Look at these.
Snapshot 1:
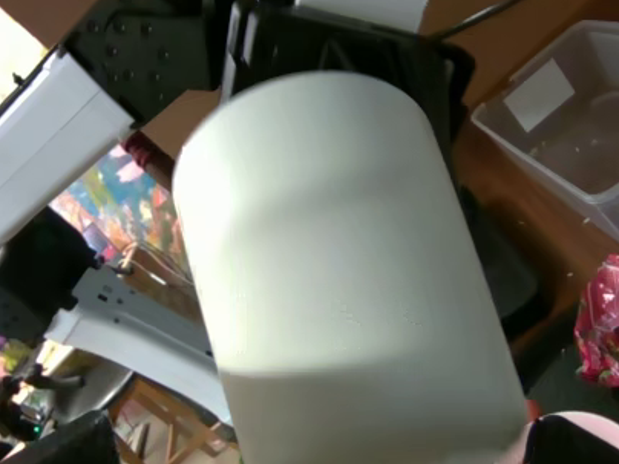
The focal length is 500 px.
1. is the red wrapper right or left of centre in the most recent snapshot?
Right
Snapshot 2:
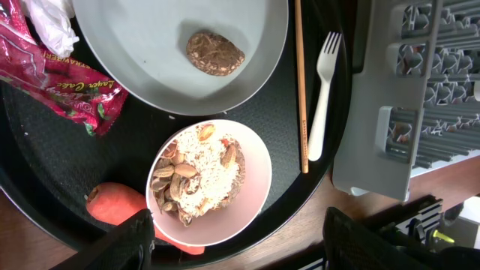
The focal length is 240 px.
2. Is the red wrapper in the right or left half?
Left
